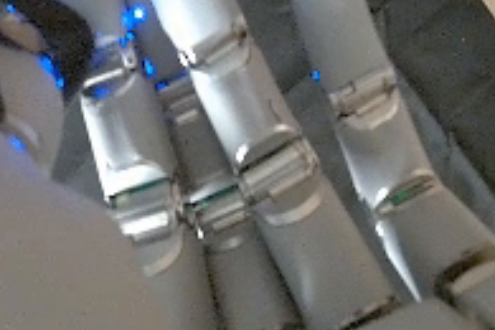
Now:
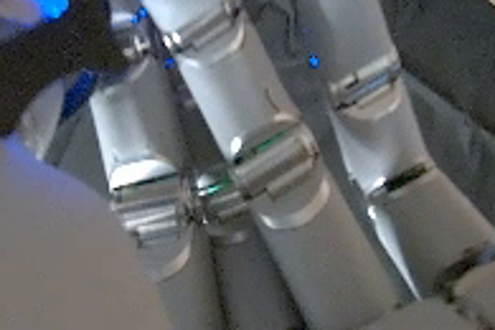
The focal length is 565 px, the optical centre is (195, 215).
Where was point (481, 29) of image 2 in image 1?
out of view
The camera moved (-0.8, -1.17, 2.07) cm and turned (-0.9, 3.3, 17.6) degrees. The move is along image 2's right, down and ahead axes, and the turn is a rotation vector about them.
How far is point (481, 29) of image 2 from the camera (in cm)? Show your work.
Same point in image 1: out of view, so can't triangulate
Estimated depth ≈ 48.0 cm
